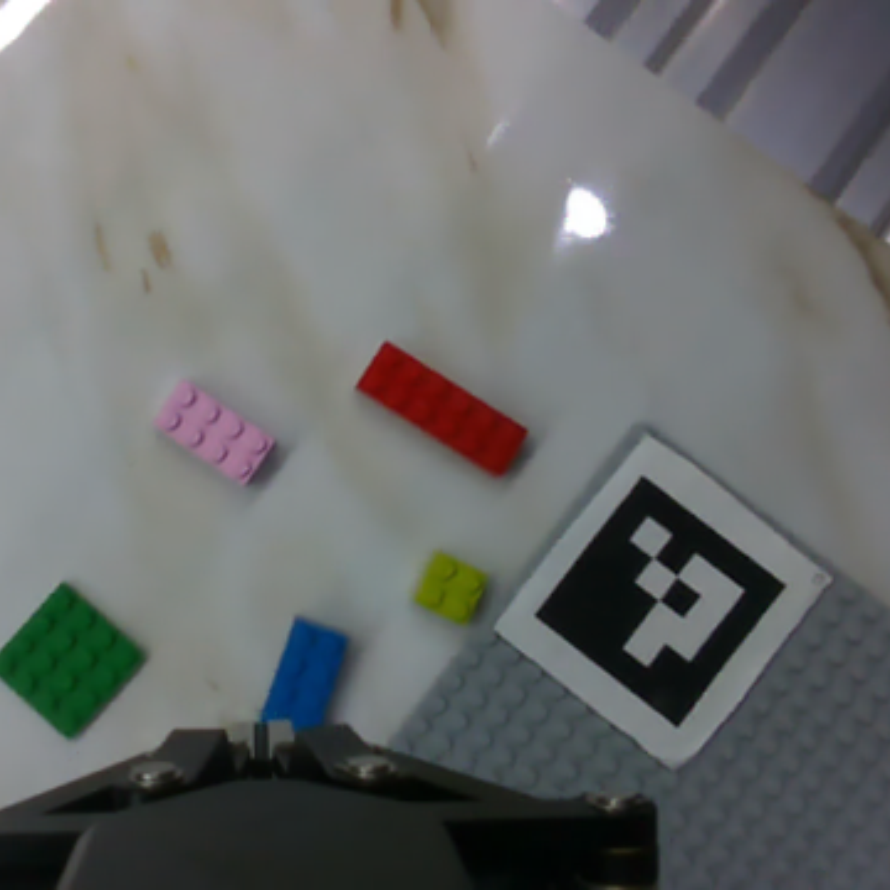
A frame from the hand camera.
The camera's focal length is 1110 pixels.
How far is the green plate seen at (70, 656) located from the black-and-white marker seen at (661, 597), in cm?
16.9
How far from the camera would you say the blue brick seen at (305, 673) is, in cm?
31.3
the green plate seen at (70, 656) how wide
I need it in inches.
1.2
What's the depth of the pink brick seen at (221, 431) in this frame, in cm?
31.4
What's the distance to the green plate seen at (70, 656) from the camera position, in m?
0.318
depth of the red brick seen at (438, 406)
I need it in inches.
12.4
